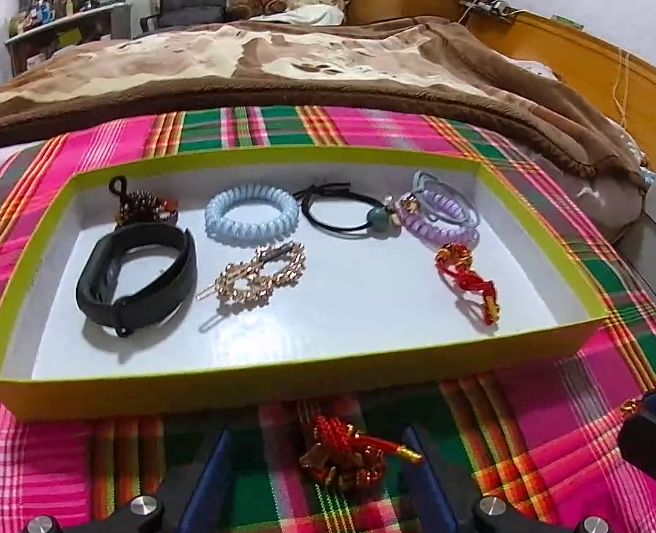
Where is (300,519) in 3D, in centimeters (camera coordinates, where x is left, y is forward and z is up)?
(0.9, 10.0, -8.2)

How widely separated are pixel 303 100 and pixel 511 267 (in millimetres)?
383

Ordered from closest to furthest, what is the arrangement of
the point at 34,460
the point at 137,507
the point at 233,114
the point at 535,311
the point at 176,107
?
the point at 137,507, the point at 34,460, the point at 535,311, the point at 233,114, the point at 176,107

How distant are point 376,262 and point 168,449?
13.5 cm

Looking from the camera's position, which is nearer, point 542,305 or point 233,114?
point 542,305

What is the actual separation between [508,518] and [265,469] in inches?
3.23

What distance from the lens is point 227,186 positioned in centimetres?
22.2

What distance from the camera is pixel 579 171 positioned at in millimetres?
612

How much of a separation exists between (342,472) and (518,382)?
97 millimetres

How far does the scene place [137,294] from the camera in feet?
0.454

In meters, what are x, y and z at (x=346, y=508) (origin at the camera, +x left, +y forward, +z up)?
(-0.007, 0.105, -0.080)

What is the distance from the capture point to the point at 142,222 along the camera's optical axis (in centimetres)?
17.8

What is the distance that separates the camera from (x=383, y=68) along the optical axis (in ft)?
3.187

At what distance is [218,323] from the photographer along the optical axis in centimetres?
15.4

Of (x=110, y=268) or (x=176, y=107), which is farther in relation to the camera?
(x=176, y=107)

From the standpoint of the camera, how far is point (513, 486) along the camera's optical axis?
0.114m

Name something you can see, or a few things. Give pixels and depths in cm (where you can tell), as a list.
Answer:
- yellow-green tray (225, 386): 11.1 cm
- black tie (343, 211)
- gold clip (262, 277): 17.3 cm
- black band (135, 277)
- blue coil tie (253, 217)
- brown blanket (292, 66): 80.9 cm

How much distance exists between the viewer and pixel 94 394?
0.324 feet
